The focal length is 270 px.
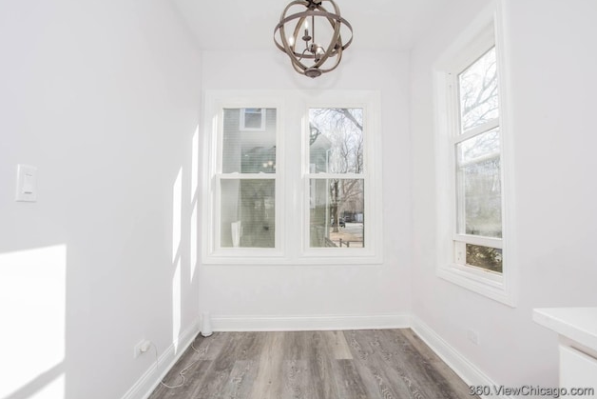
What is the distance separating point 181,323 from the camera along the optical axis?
2.37 metres

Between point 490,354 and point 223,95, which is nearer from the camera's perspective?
point 490,354

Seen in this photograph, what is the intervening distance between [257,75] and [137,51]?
53.6 inches

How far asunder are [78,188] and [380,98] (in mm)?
2715

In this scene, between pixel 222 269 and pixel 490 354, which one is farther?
pixel 222 269

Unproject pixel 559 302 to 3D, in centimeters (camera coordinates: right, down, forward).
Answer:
(125, 49, 132)

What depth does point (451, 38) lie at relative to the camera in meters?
2.22

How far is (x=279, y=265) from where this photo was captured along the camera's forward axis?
9.31ft

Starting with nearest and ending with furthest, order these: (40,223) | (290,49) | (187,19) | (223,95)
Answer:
(40,223), (290,49), (187,19), (223,95)

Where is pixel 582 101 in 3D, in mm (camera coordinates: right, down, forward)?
(1263, -436, 1223)

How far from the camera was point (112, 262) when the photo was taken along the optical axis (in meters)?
1.52

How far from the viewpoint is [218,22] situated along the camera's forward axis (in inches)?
98.3

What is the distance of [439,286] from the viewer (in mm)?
2350

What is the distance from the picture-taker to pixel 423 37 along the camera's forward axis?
2658 mm

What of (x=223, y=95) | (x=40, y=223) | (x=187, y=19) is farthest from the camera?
(x=223, y=95)

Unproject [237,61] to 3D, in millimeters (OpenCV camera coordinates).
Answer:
(-652, -1465, 2915)

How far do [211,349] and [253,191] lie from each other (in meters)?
1.53

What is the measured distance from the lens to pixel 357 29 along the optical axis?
2613mm

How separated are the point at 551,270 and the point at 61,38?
2506 mm

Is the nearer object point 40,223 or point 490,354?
point 40,223

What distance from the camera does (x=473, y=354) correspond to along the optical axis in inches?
75.0

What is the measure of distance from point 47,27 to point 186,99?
1.43 metres

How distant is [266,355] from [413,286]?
160cm
